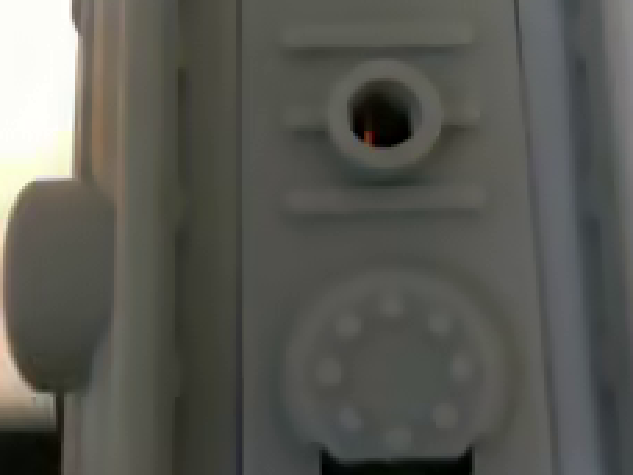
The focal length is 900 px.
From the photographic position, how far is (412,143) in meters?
0.069

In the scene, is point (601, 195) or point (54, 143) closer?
point (601, 195)

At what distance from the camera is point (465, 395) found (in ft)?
0.210

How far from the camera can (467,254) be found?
0.069 m

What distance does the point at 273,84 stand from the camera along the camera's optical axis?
2.86 inches

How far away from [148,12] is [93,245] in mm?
19

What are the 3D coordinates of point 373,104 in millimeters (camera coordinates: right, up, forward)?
(5, 11, 73)

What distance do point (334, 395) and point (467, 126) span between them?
0.024 m

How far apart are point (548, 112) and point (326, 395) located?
29 millimetres

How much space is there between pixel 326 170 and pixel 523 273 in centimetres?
1.7

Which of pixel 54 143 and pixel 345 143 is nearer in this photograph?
pixel 345 143

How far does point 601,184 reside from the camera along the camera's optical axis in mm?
70

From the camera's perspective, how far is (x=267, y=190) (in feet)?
0.231

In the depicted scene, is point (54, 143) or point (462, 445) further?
point (54, 143)

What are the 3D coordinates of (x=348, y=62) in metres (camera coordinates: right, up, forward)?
(0.003, 0.014, 0.073)

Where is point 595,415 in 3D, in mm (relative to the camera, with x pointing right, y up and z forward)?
(21, -13, 67)

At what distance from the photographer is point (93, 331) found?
69 mm

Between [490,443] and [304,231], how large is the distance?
0.021 metres

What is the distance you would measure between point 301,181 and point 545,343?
0.022m

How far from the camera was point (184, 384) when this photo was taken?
0.068 m

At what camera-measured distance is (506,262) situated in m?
0.069
